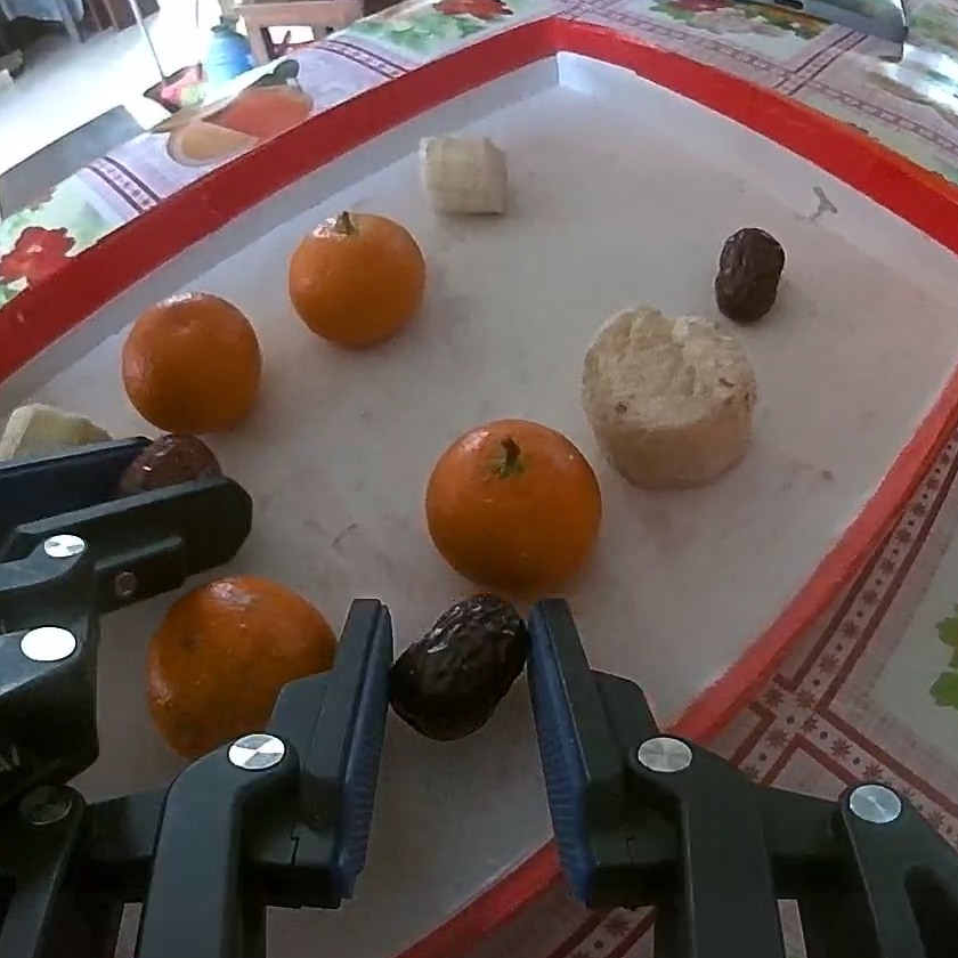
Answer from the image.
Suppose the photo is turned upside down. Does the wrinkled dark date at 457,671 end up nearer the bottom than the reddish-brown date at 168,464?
no
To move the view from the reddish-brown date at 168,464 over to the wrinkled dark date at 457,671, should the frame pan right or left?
right
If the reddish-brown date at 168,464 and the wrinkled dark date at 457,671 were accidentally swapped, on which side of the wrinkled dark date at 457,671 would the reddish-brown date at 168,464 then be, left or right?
right
